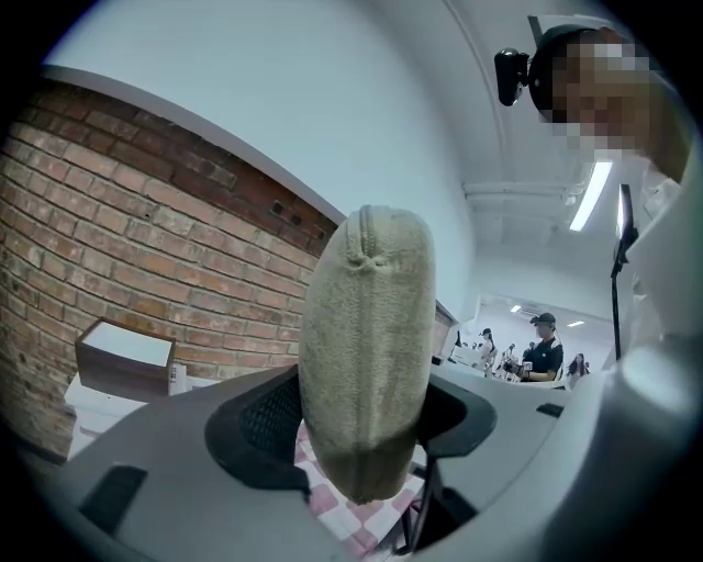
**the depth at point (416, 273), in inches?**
About 2.7 inches.

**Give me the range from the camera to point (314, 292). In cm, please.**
About 7.9 centimetres.

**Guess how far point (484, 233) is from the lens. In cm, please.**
About 231.8 centimetres.

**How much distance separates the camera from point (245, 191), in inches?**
About 16.3 inches.

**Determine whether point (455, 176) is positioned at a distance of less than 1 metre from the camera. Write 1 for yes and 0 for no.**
0

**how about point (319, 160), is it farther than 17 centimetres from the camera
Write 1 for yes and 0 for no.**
1

